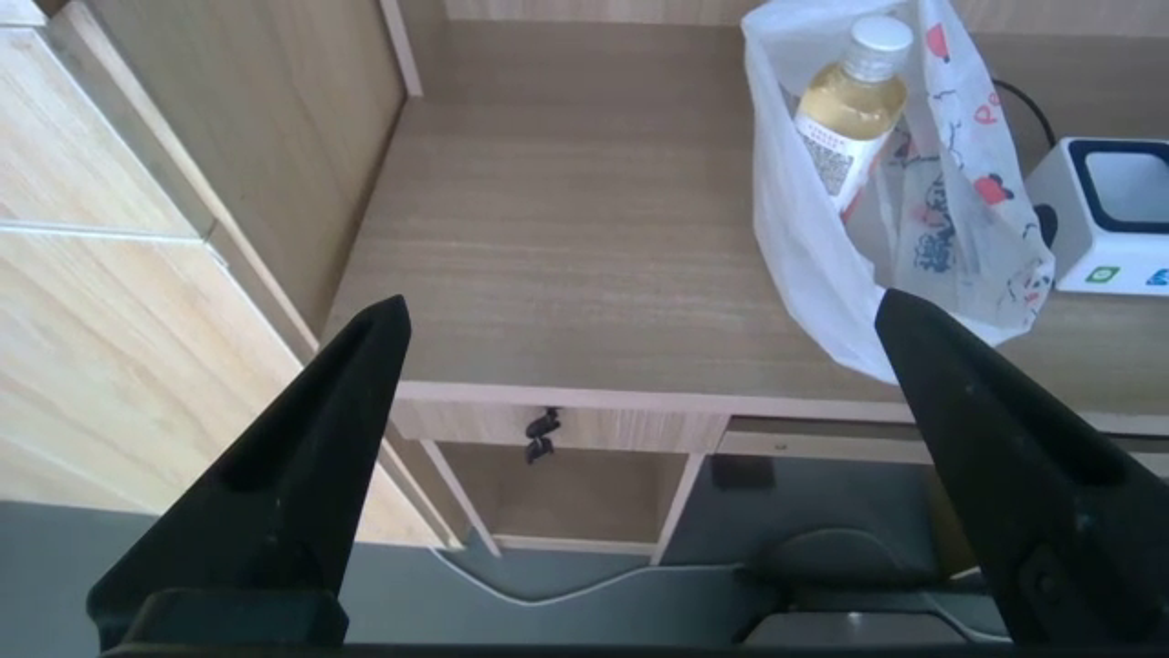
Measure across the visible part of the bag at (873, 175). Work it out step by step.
Physical size ~ 20.7 cm
Endpoints: (755, 217), (1007, 130)
Size in pixels = sqrt((1007 - 755)**2 + (217 - 130)**2) = 267 px
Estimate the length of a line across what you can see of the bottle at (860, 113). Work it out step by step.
Physical size ~ 5.8 cm
Endpoints: (810, 86), (891, 129)
Size in pixels = sqrt((891 - 810)**2 + (129 - 86)**2) = 92 px
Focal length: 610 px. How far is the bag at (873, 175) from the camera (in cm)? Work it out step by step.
Depth = focal length * physical size / size in pixels = 610 * 20.7 / 267 = 47.3 cm
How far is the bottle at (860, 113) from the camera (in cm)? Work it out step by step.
Depth = focal length * physical size / size in pixels = 610 * 5.8 / 92 = 38.5 cm
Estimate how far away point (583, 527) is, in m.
0.956
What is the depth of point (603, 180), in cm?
54.2
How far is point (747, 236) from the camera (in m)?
0.504
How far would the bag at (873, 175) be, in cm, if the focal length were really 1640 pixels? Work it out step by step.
Depth = focal length * physical size / size in pixels = 1640 * 20.7 / 267 = 127.1 cm
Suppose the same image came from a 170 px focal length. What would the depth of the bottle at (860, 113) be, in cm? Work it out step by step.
Depth = focal length * physical size / size in pixels = 170 * 5.8 / 92 = 10.7 cm
